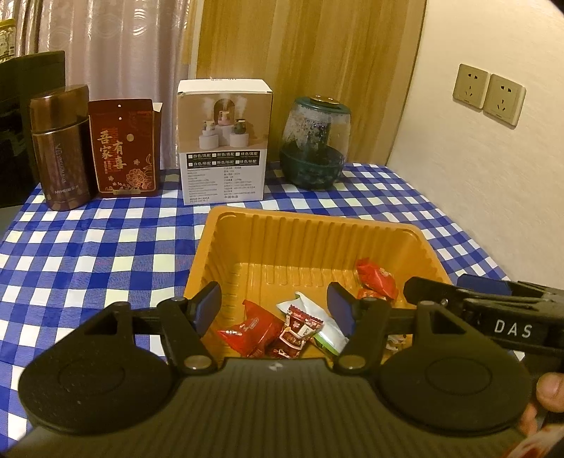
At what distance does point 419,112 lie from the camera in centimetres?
54.0

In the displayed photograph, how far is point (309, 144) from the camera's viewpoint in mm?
434

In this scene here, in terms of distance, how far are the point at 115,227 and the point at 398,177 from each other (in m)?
0.635

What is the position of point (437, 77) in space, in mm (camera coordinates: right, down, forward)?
(378, -340, 458)

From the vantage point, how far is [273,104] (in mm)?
486

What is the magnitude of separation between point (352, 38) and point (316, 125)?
245 mm

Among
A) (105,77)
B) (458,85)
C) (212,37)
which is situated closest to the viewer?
(212,37)

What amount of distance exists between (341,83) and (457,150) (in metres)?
0.295

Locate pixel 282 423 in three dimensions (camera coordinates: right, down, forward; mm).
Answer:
(1, 40, 41)

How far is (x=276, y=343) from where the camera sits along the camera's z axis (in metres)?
0.225

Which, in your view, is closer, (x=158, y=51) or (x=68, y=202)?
(x=68, y=202)

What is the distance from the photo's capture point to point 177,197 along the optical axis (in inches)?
16.68

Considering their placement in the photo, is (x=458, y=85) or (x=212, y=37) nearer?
(x=212, y=37)

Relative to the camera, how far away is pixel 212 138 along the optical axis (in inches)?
13.93

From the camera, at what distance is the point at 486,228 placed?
409 millimetres

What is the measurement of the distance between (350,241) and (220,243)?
0.157 metres

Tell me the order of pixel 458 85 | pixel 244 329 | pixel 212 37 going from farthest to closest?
pixel 458 85, pixel 212 37, pixel 244 329

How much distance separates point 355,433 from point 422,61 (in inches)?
28.37

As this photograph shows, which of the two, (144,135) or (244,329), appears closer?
(244,329)

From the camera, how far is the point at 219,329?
8.99 inches

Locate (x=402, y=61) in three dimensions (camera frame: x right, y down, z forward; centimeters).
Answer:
(30.8, -39.2, 49.8)

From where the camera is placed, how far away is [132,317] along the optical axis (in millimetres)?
79

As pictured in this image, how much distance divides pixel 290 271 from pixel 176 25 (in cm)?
123.0
